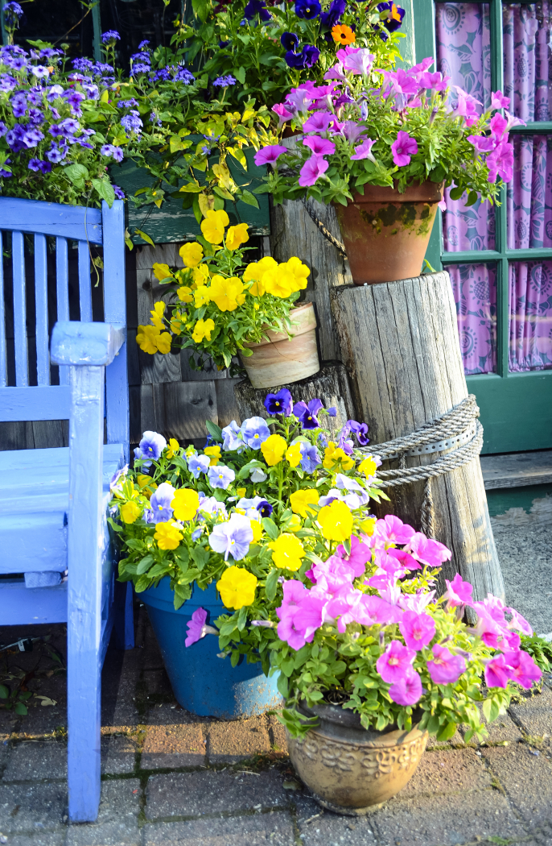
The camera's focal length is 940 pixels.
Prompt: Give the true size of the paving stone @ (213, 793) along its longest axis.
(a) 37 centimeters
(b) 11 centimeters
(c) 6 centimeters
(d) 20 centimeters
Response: (d) 20 centimeters

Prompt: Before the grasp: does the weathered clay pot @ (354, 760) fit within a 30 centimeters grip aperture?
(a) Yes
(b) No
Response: (a) Yes

